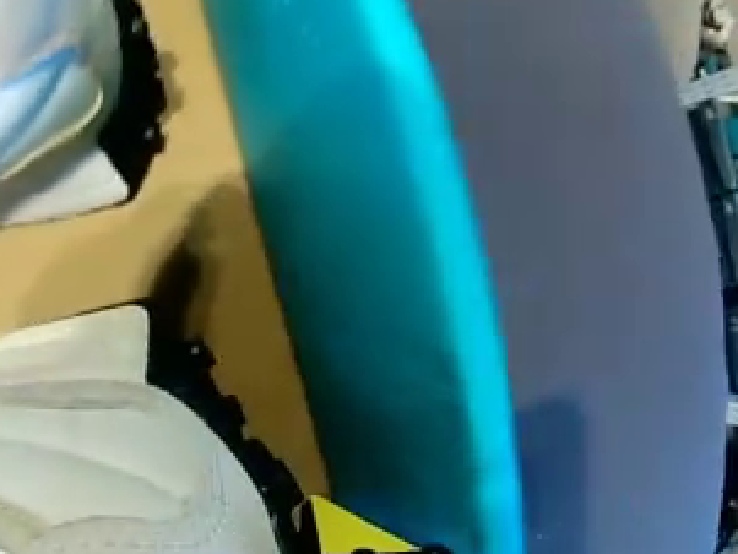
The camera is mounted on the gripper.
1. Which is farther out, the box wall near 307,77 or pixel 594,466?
Looks like pixel 594,466.
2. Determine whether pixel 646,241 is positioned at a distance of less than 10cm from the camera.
no
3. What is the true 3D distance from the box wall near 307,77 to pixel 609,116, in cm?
About 24.7cm.
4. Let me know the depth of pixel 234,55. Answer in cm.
17.3cm from the camera.
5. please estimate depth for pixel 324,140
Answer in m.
About 0.116m.
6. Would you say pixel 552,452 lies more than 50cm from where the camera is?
no
